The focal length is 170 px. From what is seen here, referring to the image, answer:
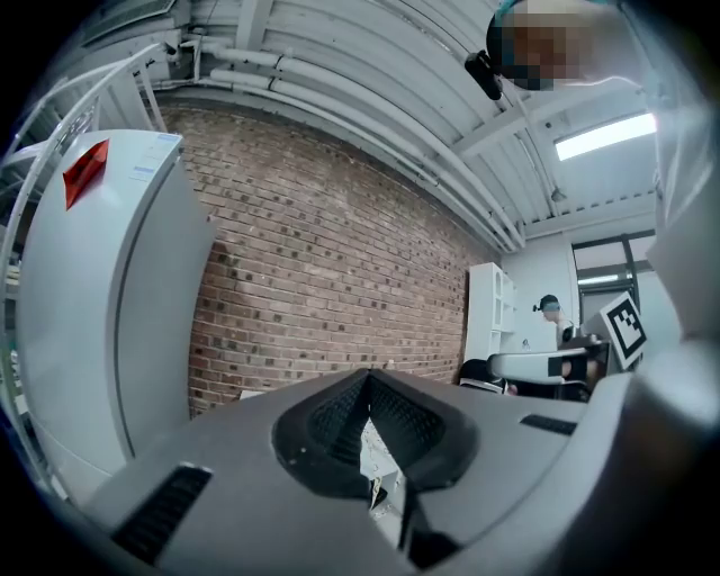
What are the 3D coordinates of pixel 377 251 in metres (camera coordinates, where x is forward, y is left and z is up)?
(1.145, -0.097, 0.259)

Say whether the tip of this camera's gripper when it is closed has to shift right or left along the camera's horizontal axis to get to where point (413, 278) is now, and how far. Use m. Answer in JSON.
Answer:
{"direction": "right", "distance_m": 0.380}

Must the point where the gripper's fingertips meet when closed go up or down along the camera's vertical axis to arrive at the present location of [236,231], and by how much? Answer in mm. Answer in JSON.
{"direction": "up", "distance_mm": 353}

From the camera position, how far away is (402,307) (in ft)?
3.975

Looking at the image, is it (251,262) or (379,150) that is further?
(379,150)

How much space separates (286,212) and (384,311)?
2.825ft

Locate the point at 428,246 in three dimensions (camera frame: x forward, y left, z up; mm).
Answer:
(1411, -564, 369)

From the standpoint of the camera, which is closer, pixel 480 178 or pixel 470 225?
pixel 480 178

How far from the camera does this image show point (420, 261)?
1346mm

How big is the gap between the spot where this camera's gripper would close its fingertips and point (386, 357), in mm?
1095

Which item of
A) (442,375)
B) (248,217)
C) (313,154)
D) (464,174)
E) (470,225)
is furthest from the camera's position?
(470,225)

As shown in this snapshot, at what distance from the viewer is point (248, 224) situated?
2.514 feet

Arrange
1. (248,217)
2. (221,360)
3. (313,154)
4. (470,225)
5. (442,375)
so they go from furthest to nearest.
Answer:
1. (470,225)
2. (442,375)
3. (313,154)
4. (248,217)
5. (221,360)

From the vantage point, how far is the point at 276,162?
844 mm

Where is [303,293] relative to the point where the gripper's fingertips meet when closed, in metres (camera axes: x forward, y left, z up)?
(0.779, 0.331, 0.033)

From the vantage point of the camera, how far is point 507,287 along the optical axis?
162.9 cm

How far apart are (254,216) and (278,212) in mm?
131

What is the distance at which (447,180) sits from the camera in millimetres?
1290

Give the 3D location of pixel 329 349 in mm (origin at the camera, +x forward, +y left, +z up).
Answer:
(931, 194, -342)

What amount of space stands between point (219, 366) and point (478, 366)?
185.1 centimetres

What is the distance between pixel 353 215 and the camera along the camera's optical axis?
1.079 meters

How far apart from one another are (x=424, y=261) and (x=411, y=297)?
13.71 inches

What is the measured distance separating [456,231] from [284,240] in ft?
5.600

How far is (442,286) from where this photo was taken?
1468 mm

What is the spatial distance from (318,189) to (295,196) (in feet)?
0.537

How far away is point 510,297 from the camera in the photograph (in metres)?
1.658

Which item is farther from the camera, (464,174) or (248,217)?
(464,174)
